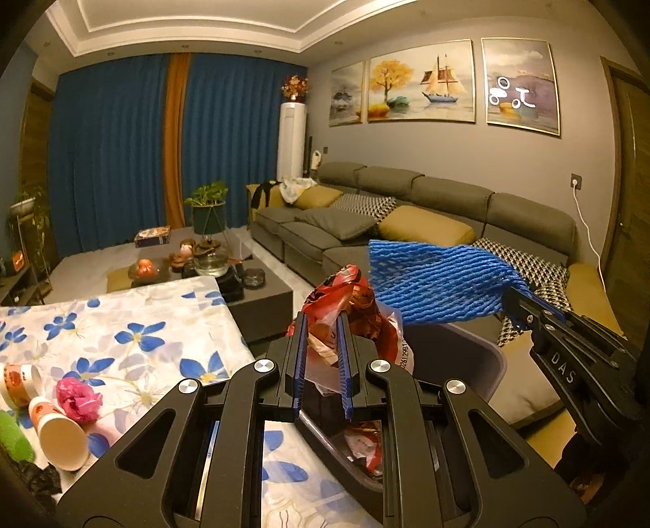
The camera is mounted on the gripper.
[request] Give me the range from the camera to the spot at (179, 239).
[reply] Relative to the camera, the spot at (179, 239) sits at a depth of 145.1 centimeters.
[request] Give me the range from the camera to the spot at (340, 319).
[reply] Relative to the camera, the spot at (340, 319) sits at a depth of 10.6 centimeters.
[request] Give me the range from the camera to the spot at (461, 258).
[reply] Relative to the camera, the spot at (461, 258) sits at a depth of 17.9 centimeters.
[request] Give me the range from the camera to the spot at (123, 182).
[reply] Relative to the camera, the spot at (123, 182) sits at a depth of 220.1 centimeters.
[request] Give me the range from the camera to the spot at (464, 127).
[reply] Relative to the camera, the spot at (464, 127) sits at a depth of 150.5 centimeters.
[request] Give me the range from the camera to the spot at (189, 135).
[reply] Relative to the camera, the spot at (189, 135) sits at a depth of 250.3 centimeters.
